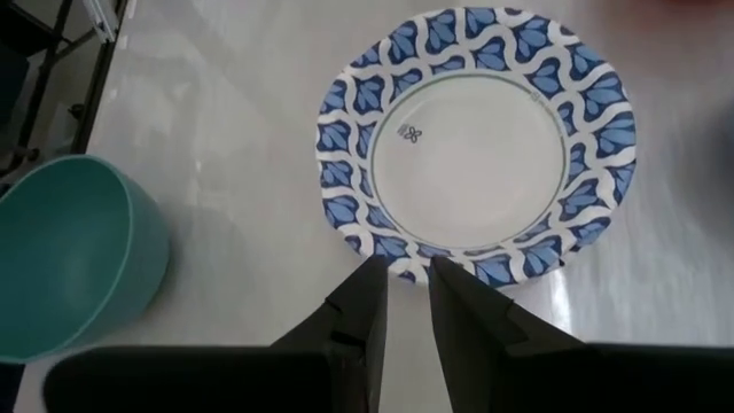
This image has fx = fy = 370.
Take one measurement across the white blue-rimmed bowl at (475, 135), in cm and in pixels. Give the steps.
True size: about 17.9 cm
Edge pixels: (317, 146), (634, 146)
Apparent size = 634 - 317 = 317 px
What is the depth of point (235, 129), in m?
0.35
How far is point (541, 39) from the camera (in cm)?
22.8
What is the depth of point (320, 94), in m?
0.34
